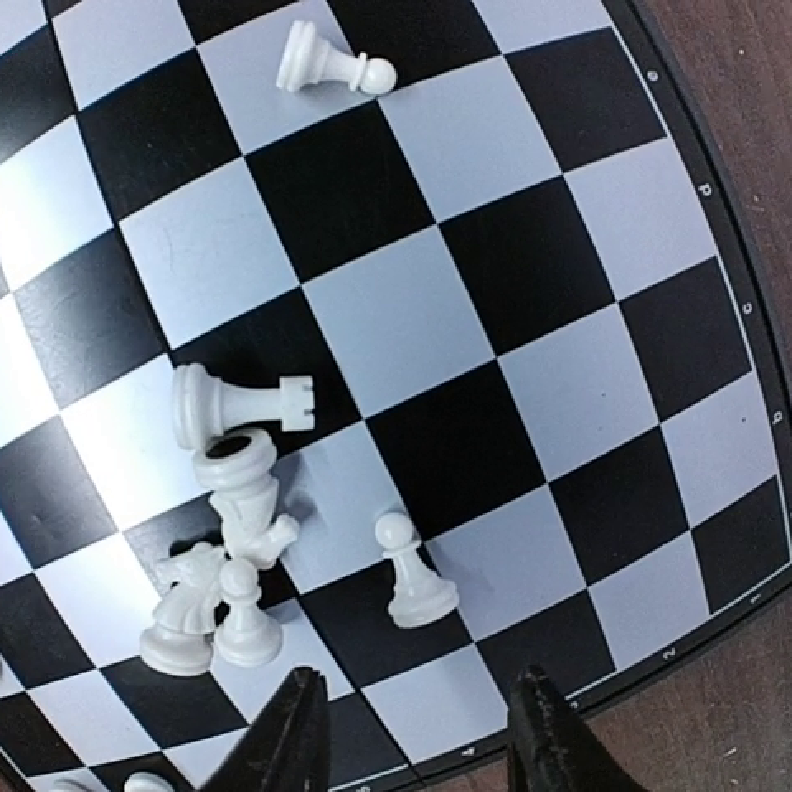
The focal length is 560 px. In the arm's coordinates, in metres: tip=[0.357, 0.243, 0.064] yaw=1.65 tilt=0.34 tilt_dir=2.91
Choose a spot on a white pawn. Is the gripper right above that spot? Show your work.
White pawn: at (424, 598)
Going straight down, the gripper lands at: (407, 633)
Gap right in the picture ~ 0.004 m
Gap up in the picture ~ 0.010 m
Picture right, in the arm's axes = (cos(yaw), sin(yaw)) = (cos(1.65), sin(1.65)) = (-0.079, 0.997)
Picture up, in the arm's axes = (-sin(yaw), cos(yaw)) = (-0.997, -0.079)
Move = gap right * picture right + gap up * picture up = 0.004 * (-0.079, 0.997) + 0.010 * (-0.997, -0.079) = (-0.010, 0.003) m
Goal = tip + move = (0.357, 0.243) + (-0.010, 0.003) = (0.347, 0.246) m
Distance to move = sqrt((-0.010)**2 + 0.003**2) = 0.010 m
Lined up (within 0.02 m)? 0.010 < 0.02, so yes
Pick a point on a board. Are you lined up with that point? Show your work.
Board: at (497, 254)
Going straight down, the gripper lands at: (407, 633)
Gap right in the picture ~ 0.023 m
Gap up in the picture ~ 0.081 m
Picture right, in the arm's axes = (cos(yaw), sin(yaw)) = (cos(1.65), sin(1.65)) = (-0.079, 0.997)
Picture up, in the arm's axes = (-sin(yaw), cos(yaw)) = (-0.997, -0.079)
Move = gap right * picture right + gap up * picture up = 0.023 * (-0.079, 0.997) + 0.081 * (-0.997, -0.079) = (-0.083, 0.017) m
Goal = tip + move = (0.357, 0.243) + (-0.083, 0.017) = (0.274, 0.260) m
Distance to move = sqrt((-0.083)**2 + 0.017**2) = 0.085 m
Lined up (within 0.02 m)? 0.085 >= 0.02, so no
